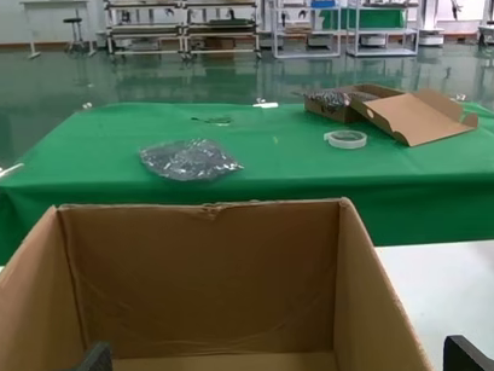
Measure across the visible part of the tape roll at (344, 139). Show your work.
True span ≈ 9.6 cm
Edge pixels: (324, 139), (366, 139)
Span in the image = 366 - 324 = 42 px
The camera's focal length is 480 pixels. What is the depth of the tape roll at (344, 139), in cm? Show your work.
Depth = focal length · true span / span in the image = 480 · 9.6 / 42 = 109.7 cm
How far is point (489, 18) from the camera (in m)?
7.15
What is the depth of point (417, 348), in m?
0.23
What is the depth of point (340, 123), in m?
1.22
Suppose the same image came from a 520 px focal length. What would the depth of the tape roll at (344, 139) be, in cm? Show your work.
Depth = focal length · true span / span in the image = 520 · 9.6 / 42 = 118.9 cm
